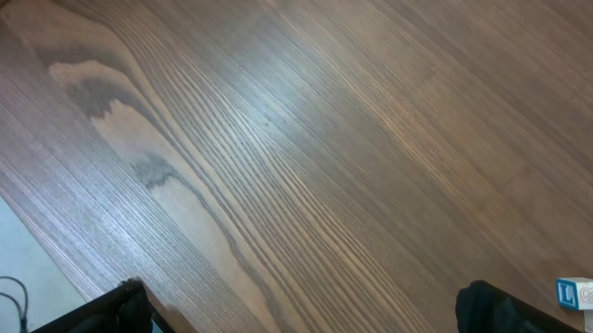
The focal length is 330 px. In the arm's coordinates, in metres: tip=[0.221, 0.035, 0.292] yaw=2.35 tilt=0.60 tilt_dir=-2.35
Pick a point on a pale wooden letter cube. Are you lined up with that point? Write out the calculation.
Pale wooden letter cube: pixel (579, 292)
Spot straight below the gripper: (309, 246)
Offset right in the picture ~ 0.299 m
Offset up in the picture ~ -0.044 m
Picture right, in the arm's axes = (cos(yaw), sin(yaw)) = (cos(2.35), sin(2.35)) = (-0.703, 0.711)
Picture up, in the arm's axes = (-sin(yaw), cos(yaw)) = (-0.711, -0.703)
Move = offset right * picture right + offset up * picture up = 0.299 * (-0.703, 0.711) + (-0.044) * (-0.711, -0.703) = (-0.179, 0.244) m
Goal = tip + move = (0.221, 0.035) + (-0.179, 0.244) = (0.042, 0.279) m
Length of the move = sqrt((-0.179)**2 + 0.244**2) = 0.303 m
Lined up (within 0.02 m)? 0.303 >= 0.02, so no
